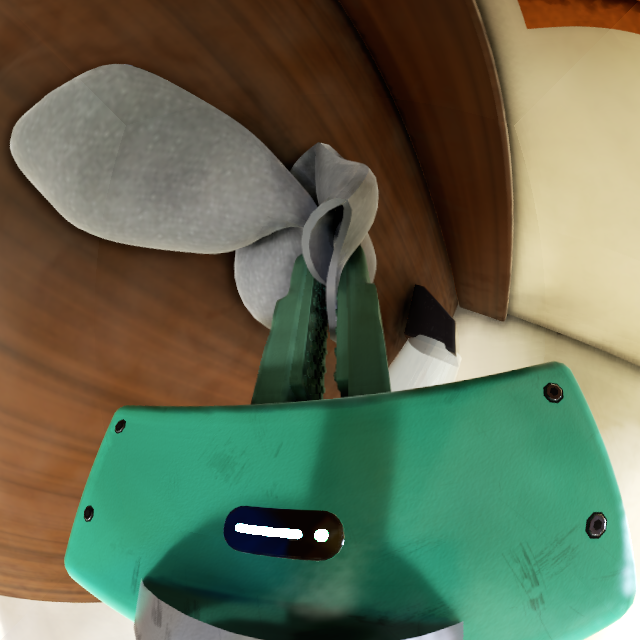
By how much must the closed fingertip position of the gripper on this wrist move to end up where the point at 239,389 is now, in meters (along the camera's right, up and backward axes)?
(-0.063, -0.083, -0.049)

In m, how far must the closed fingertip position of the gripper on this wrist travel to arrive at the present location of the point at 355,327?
0.072

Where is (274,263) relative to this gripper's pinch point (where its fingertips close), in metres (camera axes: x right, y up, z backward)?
(-0.030, -0.007, 0.003)

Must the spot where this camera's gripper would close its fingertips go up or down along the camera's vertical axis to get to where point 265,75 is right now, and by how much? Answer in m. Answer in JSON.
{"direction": "up", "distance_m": 0.108}

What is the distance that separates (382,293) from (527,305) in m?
0.307

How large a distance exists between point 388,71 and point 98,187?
236 millimetres

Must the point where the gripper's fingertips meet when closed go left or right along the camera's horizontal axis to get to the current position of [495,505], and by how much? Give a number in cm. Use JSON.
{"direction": "right", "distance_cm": 1.7}

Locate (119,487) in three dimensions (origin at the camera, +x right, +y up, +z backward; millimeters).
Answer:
(-43, -36, -44)

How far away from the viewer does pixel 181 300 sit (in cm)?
14.1

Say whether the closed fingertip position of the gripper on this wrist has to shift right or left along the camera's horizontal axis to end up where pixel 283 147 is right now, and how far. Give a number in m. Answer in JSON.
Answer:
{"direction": "left", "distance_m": 0.029}

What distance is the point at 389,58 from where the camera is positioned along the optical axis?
0.160 meters

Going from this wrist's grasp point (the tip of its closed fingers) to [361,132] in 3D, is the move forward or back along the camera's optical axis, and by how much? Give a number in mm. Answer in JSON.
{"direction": "forward", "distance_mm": 51}

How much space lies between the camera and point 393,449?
40 millimetres

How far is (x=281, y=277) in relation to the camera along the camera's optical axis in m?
0.142

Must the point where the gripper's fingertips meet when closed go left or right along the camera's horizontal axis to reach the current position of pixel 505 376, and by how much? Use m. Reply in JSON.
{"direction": "right", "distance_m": 0.026}

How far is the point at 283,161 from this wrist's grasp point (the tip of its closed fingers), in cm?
7.0

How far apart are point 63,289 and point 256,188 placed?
0.099m

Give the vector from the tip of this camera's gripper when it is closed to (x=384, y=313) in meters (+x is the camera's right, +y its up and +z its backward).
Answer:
(0.062, -0.028, -0.162)

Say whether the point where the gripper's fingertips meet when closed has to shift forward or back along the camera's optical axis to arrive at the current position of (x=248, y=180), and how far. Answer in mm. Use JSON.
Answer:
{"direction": "back", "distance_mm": 49}

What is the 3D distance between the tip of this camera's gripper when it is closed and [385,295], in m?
0.164
